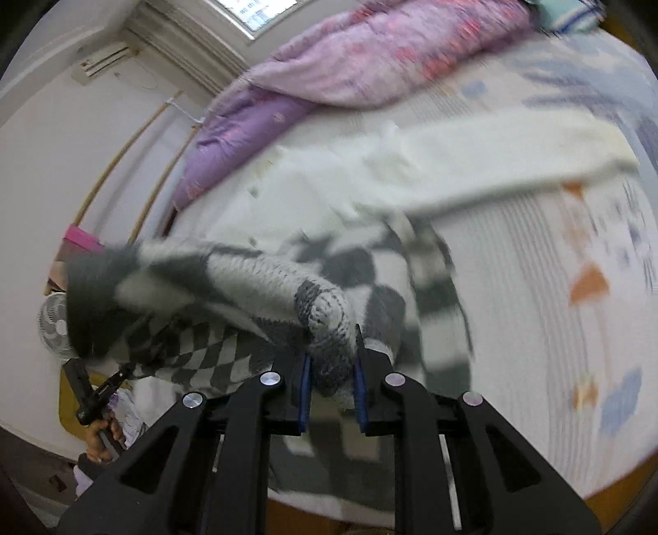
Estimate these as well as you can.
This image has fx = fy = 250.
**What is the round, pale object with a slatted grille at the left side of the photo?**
A fan

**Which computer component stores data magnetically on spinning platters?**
A hard disk drive

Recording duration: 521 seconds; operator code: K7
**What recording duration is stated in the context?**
The stated recording duration is 521 seconds.

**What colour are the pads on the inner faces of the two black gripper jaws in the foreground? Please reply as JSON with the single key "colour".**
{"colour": "blue"}

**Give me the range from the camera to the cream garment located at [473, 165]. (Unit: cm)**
27.3

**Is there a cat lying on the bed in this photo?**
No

